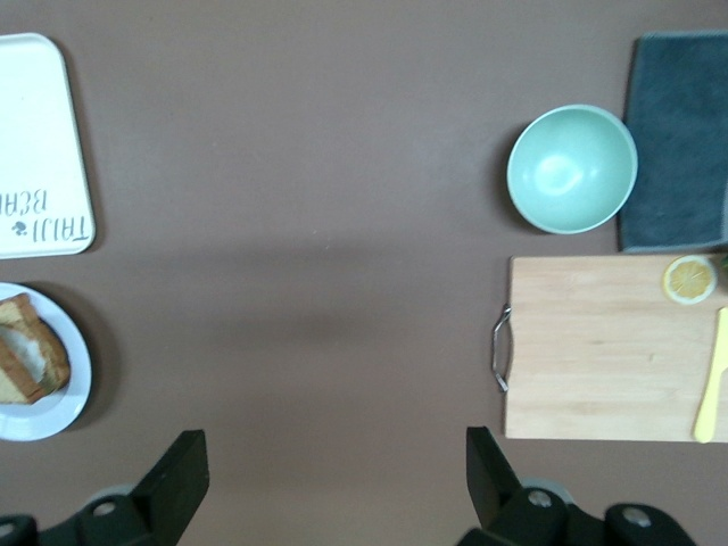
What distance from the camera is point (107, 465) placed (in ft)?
2.086

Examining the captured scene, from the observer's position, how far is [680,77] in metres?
0.487

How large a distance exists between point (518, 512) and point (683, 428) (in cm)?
59.7

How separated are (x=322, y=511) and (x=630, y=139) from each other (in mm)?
608

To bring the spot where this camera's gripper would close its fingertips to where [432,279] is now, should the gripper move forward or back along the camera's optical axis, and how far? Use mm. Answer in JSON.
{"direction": "forward", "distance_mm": 387}

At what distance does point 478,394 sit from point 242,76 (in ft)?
1.614

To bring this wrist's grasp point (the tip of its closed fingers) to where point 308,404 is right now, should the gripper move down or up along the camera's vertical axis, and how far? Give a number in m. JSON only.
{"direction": "down", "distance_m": 0.115}

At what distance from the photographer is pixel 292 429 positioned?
23.66 inches

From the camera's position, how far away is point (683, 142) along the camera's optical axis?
499 millimetres

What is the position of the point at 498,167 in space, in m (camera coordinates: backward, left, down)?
(-0.521, -0.157, -0.127)

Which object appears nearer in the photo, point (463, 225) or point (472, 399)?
point (463, 225)

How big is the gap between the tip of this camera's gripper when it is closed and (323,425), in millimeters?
459

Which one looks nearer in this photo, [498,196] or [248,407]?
[498,196]

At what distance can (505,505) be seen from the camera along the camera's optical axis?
105 millimetres

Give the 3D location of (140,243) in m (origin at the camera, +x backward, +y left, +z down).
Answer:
(-0.570, 0.294, -0.040)

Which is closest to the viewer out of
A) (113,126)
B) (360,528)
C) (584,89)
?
(584,89)

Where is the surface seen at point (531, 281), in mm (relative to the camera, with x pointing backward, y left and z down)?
(-531, -200, 8)

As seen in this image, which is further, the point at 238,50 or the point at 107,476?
the point at 107,476

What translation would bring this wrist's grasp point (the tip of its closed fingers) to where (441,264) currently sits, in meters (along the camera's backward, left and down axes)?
(-0.383, -0.104, -0.073)

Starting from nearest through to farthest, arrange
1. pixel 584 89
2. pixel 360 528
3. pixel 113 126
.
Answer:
pixel 584 89, pixel 113 126, pixel 360 528

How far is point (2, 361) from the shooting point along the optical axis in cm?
51.8

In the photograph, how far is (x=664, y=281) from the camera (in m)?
0.518

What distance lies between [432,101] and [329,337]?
31.6cm

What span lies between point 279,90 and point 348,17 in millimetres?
115

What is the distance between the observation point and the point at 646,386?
0.544 meters

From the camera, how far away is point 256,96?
52.6 centimetres

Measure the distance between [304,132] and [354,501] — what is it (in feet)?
1.639
